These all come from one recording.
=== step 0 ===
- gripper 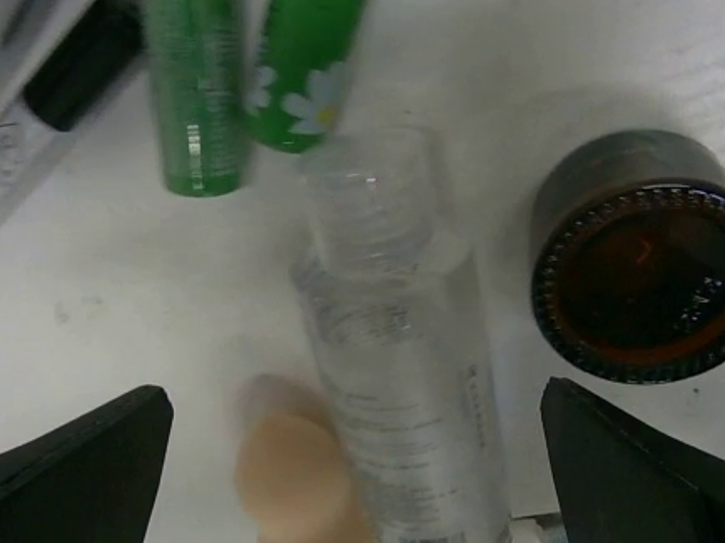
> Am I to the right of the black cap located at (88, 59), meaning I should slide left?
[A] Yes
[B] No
[A]
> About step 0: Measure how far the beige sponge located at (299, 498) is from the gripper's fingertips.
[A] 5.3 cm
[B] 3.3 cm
[A]
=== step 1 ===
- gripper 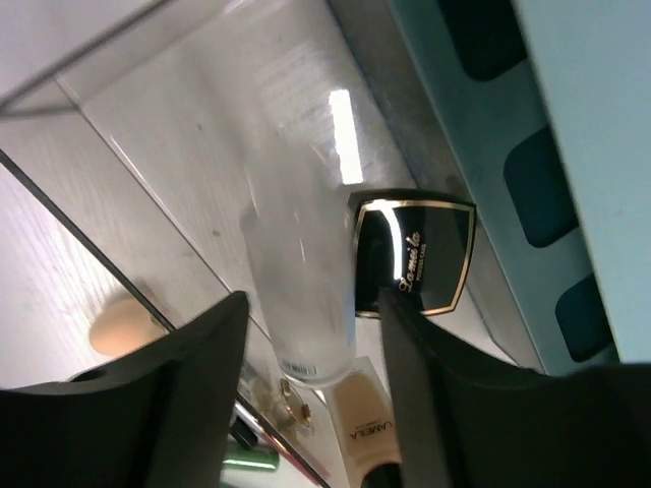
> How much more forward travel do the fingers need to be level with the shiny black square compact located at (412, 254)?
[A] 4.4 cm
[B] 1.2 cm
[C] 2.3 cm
[A]
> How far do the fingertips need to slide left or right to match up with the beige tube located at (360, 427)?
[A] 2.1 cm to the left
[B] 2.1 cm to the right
[B]
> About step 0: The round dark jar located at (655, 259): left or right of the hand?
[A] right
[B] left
[A]
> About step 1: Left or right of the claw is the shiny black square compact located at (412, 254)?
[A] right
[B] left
[A]
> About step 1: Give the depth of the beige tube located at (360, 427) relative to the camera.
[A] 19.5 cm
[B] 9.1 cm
[A]
